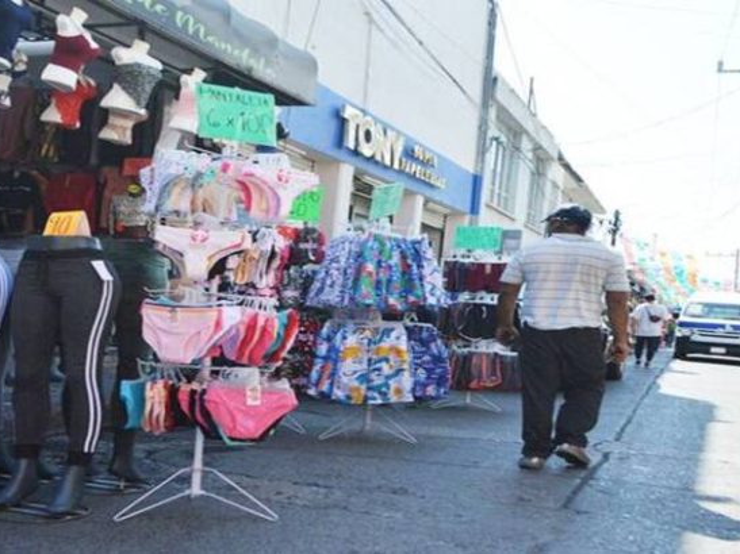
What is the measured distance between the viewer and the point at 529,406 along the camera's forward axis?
5761mm

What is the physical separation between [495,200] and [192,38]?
18179 mm

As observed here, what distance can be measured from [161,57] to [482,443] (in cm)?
375

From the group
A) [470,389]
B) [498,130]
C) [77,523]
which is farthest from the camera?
[498,130]

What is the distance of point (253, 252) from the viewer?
4525 millimetres

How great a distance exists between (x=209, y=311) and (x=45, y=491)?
1362mm

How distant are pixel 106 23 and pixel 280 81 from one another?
1.56m

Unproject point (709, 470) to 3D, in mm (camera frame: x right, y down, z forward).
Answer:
(2388, 1366, 6142)

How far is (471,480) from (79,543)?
2.50 metres

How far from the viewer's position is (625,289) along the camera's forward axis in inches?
232

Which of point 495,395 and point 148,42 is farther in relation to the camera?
point 495,395

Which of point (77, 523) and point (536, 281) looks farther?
point (536, 281)

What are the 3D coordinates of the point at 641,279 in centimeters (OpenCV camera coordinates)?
(1148, 9, 3684)

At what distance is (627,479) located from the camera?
18.4ft

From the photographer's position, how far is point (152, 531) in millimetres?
3826

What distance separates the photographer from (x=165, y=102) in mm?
6773

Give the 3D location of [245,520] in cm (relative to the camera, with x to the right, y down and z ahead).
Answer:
(-58, 115, 408)

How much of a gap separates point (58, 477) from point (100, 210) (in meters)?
2.74

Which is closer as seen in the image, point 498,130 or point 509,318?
point 509,318

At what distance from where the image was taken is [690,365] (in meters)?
20.6

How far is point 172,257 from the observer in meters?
4.26

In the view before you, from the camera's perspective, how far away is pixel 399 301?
21.8 ft

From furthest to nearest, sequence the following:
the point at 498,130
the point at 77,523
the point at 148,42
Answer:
1. the point at 498,130
2. the point at 148,42
3. the point at 77,523
